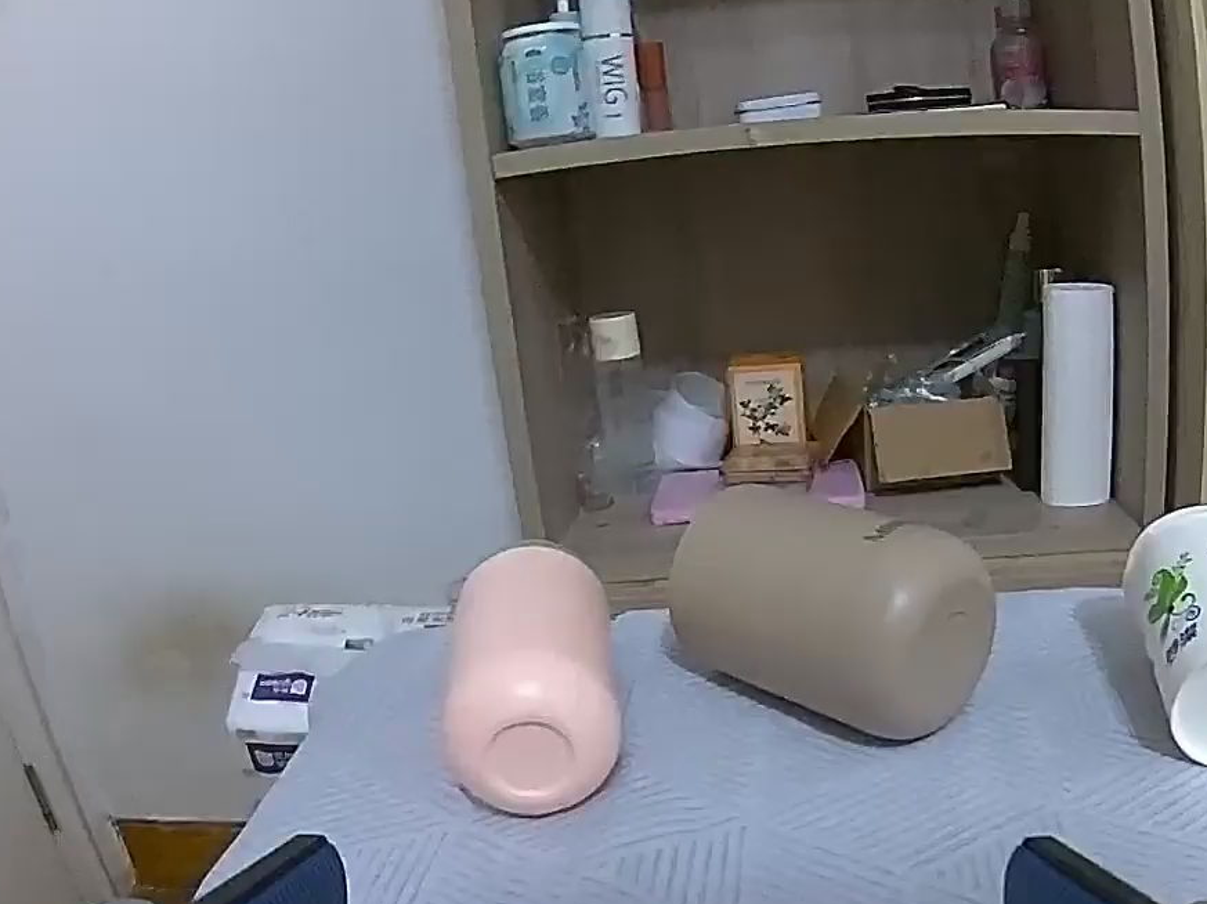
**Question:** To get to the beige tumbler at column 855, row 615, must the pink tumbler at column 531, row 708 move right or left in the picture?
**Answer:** right

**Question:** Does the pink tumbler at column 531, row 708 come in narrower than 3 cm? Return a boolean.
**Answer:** false

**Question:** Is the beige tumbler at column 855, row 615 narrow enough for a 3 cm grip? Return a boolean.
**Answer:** false

